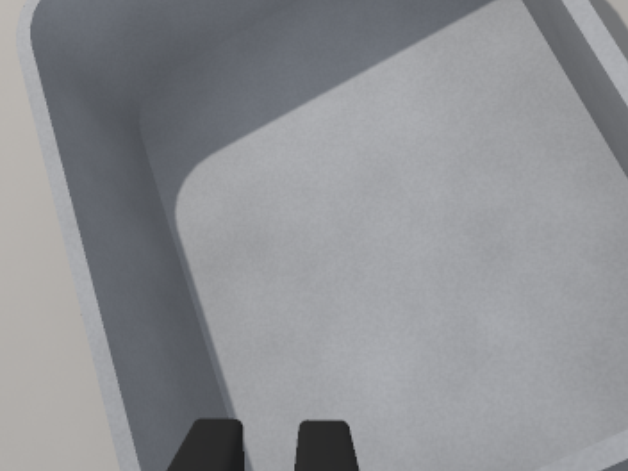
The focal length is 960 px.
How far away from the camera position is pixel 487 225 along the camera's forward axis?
20.3 cm

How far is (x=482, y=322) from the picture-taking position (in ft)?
0.643

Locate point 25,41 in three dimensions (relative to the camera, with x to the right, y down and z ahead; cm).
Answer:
(-6.2, -4.2, 20.8)

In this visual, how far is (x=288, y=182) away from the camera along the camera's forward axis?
0.225 m

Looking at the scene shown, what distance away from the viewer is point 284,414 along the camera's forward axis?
0.205m

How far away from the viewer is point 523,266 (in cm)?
19.7

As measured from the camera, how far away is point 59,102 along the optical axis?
207 mm

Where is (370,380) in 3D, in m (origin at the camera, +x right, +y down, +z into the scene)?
(0.012, 0.030, 0.201)

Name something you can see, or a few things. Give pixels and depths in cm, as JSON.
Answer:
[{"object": "tray", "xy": [388, 218], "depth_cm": 21.2}]

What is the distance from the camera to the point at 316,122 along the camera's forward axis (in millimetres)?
228

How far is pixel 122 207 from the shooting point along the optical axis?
211 millimetres

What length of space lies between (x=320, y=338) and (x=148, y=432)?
0.050 metres
